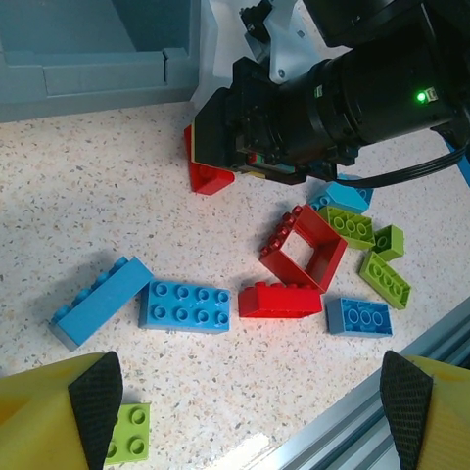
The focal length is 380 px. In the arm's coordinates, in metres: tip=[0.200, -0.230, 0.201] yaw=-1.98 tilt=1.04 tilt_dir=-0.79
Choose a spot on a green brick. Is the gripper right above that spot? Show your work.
Green brick: at (129, 432)
Going straight down, the gripper lands at: (92, 399)
Error right in the image ≈ 0.021 m
Error up in the image ≈ -0.018 m
Image right, in the arm's axes = (cos(yaw), sin(yaw)) = (cos(-1.98), sin(-1.98)) = (-0.398, -0.917)
Image up, in the arm's axes = (-sin(yaw), cos(yaw)) = (0.917, -0.398)
Move = error right × image right + error up × image up = 0.021 × (-0.398, -0.917) + (-0.018) × (0.917, -0.398) = (-0.025, -0.012) m
New position = tip + move = (0.200, -0.230) + (-0.025, -0.012) = (0.175, -0.242) m
Distance to move = √((-0.025)² + (-0.012)²) = 0.028 m
Lined up (within 0.02 m)? 0.028 ≥ 0.02, so no
